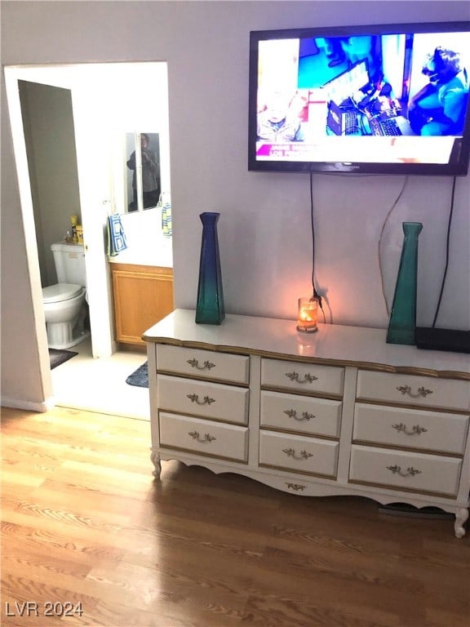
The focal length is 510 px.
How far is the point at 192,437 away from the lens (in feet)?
7.84

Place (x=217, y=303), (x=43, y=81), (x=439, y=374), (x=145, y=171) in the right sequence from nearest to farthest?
(x=439, y=374)
(x=217, y=303)
(x=43, y=81)
(x=145, y=171)

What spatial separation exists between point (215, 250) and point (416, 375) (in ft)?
3.41

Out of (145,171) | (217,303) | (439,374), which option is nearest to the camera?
(439,374)

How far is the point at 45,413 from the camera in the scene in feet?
10.2

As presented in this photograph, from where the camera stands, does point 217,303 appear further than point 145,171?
No

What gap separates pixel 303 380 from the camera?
216 centimetres

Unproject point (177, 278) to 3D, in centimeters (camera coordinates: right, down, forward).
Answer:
(-30, -18, 269)

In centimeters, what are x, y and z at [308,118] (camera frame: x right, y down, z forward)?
(32, -83, 218)

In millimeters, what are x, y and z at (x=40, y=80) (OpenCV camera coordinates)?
(-1129, -1351, 2961)

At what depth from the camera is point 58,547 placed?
6.81 feet

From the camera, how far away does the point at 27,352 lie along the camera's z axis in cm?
305

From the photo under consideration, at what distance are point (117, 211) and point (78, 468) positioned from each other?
1995 millimetres

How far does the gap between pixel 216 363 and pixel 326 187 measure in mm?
947

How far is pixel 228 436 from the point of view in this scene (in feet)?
7.63

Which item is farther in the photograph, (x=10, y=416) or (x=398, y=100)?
(x=10, y=416)

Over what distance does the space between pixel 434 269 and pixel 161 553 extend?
1.69 m

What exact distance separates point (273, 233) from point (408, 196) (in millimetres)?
632

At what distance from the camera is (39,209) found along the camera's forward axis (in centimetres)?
436

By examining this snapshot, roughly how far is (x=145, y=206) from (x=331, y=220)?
2024 millimetres

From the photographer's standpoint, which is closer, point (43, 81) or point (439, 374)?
point (439, 374)

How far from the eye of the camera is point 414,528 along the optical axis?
7.20 ft

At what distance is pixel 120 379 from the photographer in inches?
139
